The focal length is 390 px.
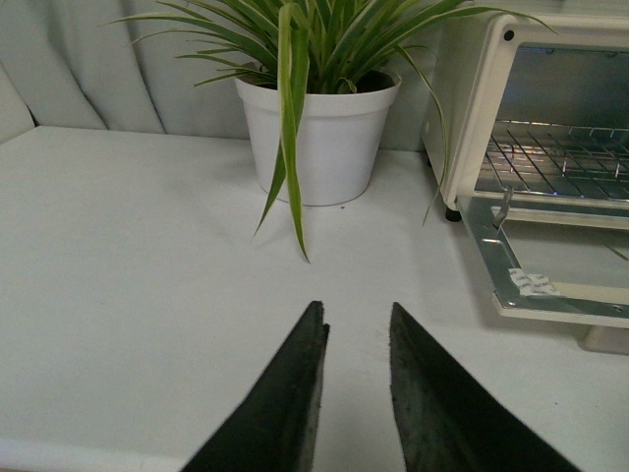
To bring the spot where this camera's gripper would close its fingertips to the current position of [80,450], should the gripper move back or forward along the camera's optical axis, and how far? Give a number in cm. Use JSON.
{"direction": "forward", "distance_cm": 12.1}

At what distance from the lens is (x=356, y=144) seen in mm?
411

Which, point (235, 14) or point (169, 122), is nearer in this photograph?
point (235, 14)

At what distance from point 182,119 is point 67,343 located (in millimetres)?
421

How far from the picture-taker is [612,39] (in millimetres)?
301

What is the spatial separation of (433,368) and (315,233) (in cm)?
34.2

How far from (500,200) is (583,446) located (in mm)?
227

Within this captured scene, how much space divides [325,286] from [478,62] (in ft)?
0.764

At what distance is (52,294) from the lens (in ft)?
1.070

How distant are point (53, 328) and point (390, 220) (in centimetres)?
33.1

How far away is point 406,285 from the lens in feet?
1.146

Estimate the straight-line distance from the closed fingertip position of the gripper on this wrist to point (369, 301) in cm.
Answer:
23.4

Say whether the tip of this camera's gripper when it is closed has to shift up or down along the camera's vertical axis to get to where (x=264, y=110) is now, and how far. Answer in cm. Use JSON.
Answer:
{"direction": "up", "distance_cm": 14.8}

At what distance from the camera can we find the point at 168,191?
482 millimetres

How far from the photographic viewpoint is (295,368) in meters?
0.073

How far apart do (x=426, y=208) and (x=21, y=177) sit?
513 millimetres

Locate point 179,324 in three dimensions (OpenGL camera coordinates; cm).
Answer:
(-10.5, -6.4, -30.4)

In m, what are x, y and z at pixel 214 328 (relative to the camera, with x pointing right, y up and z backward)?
(-0.076, -0.067, -0.301)

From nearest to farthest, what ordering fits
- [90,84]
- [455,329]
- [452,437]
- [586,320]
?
[452,437] → [586,320] → [455,329] → [90,84]

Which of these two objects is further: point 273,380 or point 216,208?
point 216,208

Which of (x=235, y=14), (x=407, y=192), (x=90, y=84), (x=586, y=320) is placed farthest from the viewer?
(x=90, y=84)

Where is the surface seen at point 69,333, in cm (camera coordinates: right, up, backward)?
(-18.4, -6.9, -29.2)

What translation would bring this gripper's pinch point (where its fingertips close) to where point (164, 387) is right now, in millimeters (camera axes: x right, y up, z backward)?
(-109, -78, -156)

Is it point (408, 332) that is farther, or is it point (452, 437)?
point (408, 332)

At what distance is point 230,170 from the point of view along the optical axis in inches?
21.09

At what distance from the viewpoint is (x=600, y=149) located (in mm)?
508

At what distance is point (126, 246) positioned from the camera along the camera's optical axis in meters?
0.384
